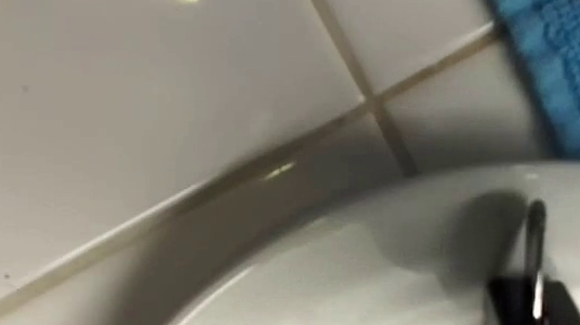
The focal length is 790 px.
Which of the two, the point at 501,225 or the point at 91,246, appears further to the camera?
the point at 91,246

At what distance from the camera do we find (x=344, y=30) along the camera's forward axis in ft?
0.571

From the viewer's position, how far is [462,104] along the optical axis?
176 millimetres

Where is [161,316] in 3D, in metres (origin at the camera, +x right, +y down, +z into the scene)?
(-0.029, 0.036, 0.186)

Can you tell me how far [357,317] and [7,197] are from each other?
0.081 metres

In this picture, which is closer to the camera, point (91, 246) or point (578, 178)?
point (578, 178)

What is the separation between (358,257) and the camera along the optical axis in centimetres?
16.2

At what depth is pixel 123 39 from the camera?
175 millimetres

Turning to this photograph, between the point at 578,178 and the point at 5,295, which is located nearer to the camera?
the point at 578,178

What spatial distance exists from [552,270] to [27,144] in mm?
116

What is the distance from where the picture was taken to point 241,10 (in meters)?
0.174

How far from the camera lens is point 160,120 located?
0.178 meters

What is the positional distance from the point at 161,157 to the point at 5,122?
3.3 centimetres

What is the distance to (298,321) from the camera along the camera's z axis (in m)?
0.166

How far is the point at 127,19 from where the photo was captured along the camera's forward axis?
17.5 centimetres

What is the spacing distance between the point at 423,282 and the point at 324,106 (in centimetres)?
4.4

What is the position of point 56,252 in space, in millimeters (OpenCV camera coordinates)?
(-51, 20, 183)

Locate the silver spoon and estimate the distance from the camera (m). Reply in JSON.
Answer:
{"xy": [536, 253], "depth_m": 0.160}
